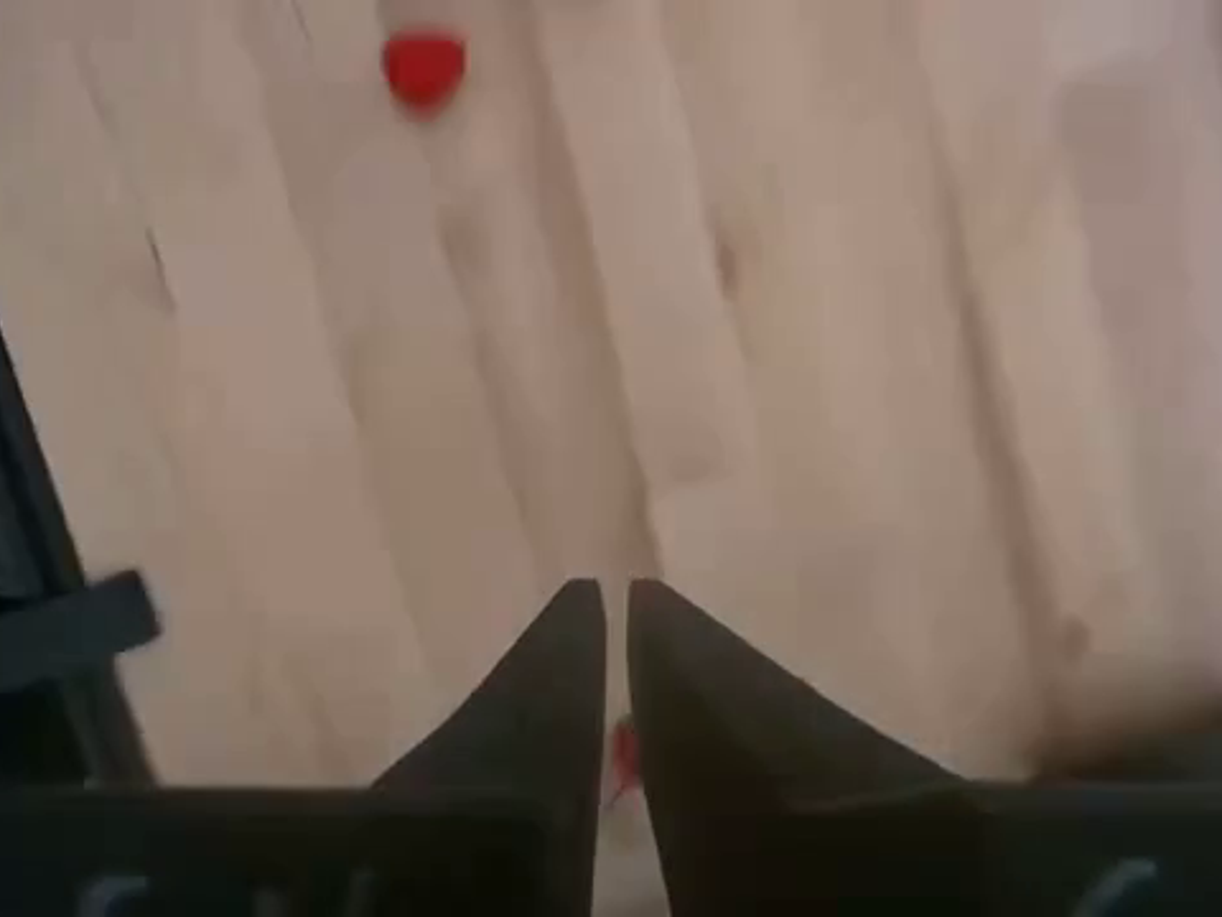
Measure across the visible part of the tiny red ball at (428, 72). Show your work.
Actual size ≈ 2.7 cm
Endpoints: (383, 72), (464, 72)
Size in the image = 464 - 383 = 81 px
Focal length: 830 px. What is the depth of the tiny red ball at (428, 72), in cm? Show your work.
Depth = focal length * actual size / size in the image = 830 * 2.7 / 81 = 27.7 cm
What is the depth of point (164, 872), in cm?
3.5
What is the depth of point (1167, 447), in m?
0.329
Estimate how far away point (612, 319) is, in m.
0.292
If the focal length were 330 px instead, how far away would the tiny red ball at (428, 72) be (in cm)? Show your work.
Depth = focal length * actual size / size in the image = 330 * 2.7 / 81 = 11.0 cm
